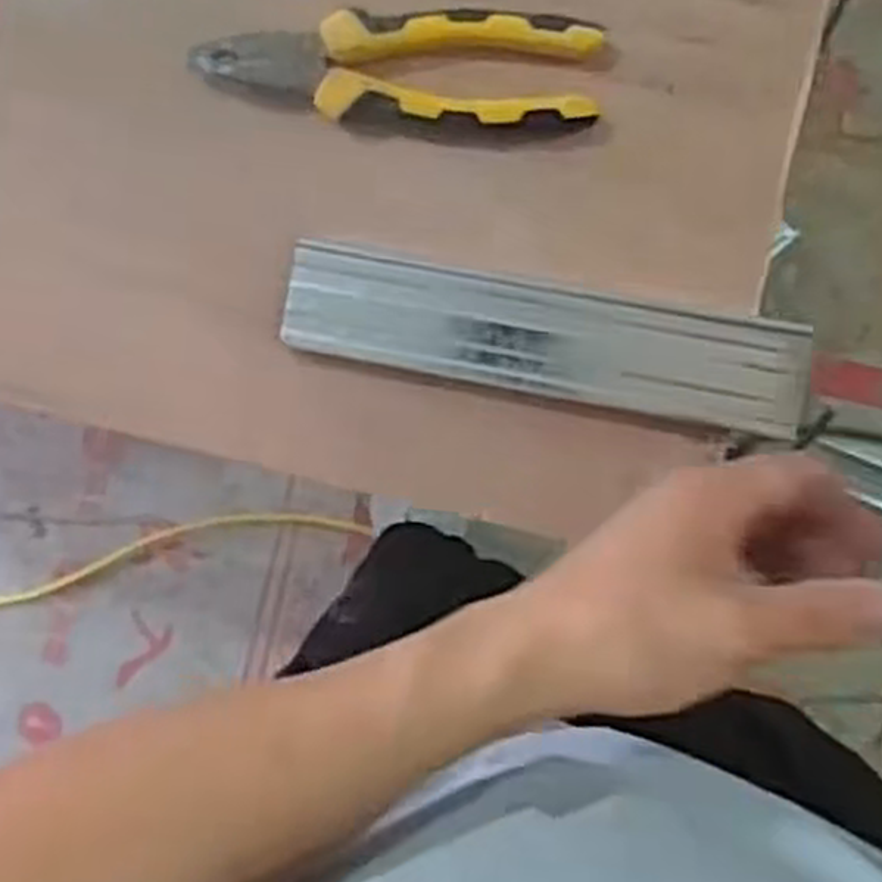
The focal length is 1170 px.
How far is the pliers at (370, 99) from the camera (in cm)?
57.2
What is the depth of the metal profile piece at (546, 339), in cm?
56.8
